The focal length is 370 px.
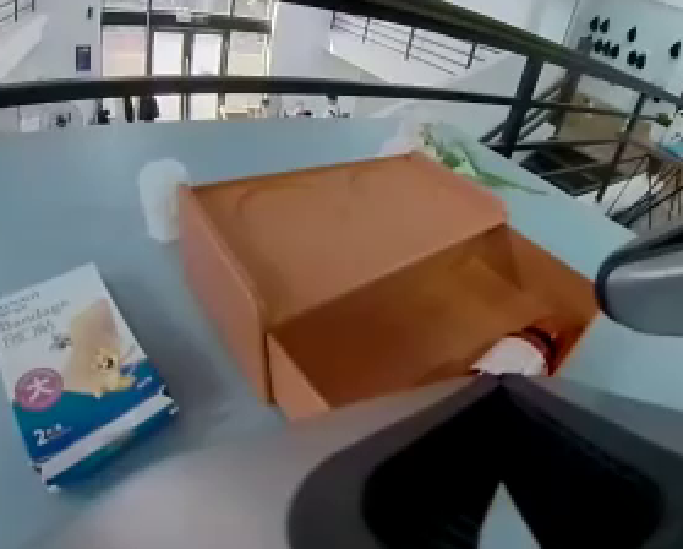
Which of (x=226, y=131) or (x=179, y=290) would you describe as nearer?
(x=179, y=290)

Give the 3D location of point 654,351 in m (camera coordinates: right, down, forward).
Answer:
(0.311, 0.098, 0.293)

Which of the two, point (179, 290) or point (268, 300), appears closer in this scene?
point (268, 300)

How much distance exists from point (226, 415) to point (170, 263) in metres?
0.15

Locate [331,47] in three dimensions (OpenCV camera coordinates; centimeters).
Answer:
(-36.6, -348.2, 532.4)

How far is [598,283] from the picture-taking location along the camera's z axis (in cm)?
10.6

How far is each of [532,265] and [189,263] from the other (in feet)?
0.95

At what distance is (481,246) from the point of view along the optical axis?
34.5 centimetres

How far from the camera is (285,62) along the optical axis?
5324 millimetres

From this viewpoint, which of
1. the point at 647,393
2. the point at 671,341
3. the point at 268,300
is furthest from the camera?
the point at 671,341

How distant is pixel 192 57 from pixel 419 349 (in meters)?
6.01

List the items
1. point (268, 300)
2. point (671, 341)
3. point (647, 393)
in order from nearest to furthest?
point (268, 300) → point (647, 393) → point (671, 341)

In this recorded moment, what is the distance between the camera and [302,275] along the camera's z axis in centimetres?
23.6

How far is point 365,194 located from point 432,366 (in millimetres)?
151

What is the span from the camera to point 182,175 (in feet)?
1.08

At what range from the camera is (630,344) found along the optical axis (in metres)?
0.30

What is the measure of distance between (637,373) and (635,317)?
10.46 inches

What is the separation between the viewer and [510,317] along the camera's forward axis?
305mm

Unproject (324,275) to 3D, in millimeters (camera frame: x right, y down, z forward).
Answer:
(-11, 1, 239)

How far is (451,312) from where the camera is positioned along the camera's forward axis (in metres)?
0.31

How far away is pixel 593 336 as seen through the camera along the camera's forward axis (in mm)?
312

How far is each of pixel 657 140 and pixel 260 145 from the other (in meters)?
1.90

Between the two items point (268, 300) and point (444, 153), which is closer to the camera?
point (268, 300)
